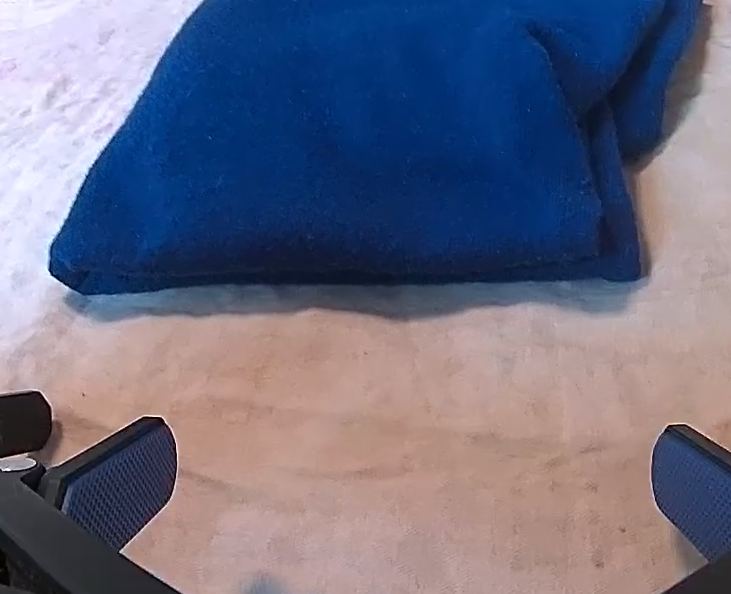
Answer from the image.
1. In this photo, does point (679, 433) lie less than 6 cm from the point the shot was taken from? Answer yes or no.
no
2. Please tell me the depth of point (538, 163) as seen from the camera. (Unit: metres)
Somewhere near 0.211 m.
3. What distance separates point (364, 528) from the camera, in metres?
Looks like 0.171 m.
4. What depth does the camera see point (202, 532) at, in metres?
About 0.180 m.
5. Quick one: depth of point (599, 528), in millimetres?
I'd estimate 155 mm.
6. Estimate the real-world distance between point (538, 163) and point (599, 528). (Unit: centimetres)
~10.7 cm
